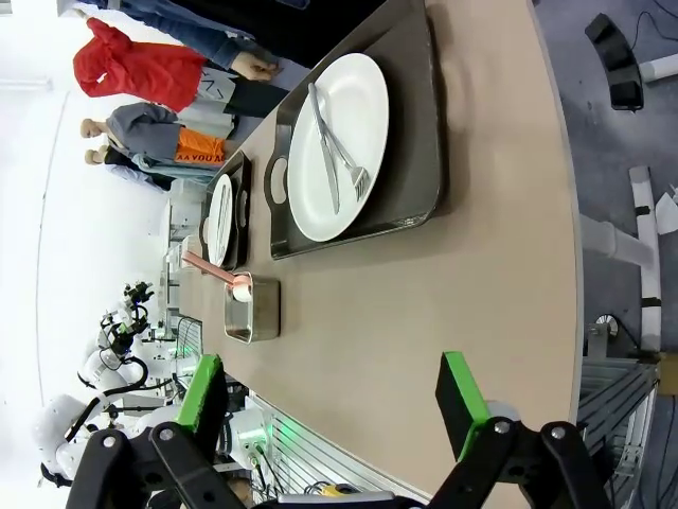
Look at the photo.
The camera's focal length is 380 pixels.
In the real scene, the spot at x=27, y=367 and the spot at x=664, y=328 are separated by 5.74 m, point to point.
The spot at x=222, y=145 appears at a camera distance of 3.31 m.
The spot at x=448, y=14 lies at roughly 0.35 m from the camera.
The 3D distance between the spot at x=448, y=14 and the spot at x=460, y=327 comes to 0.33 m.
The range from the camera to the spot at x=460, y=327 is 0.33 m.
The estimated depth of the spot at x=33, y=268 from the camera is 3.71 m.
The spot at x=158, y=117 lies at roughly 2.96 m from the camera.
